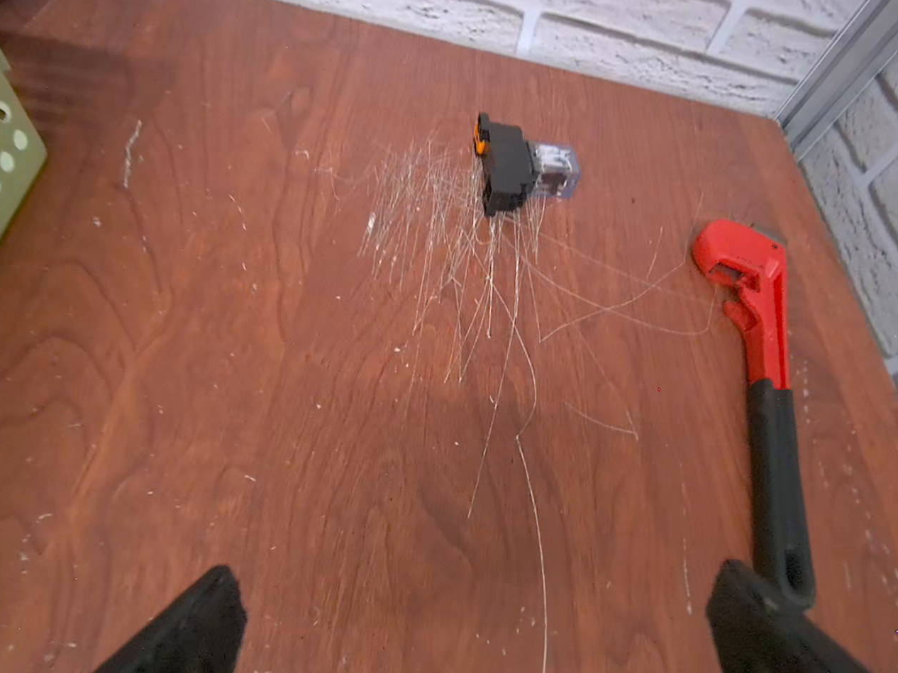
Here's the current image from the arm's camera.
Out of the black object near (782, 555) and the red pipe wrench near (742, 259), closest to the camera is the black object.
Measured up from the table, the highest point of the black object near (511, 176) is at 1.7 cm.
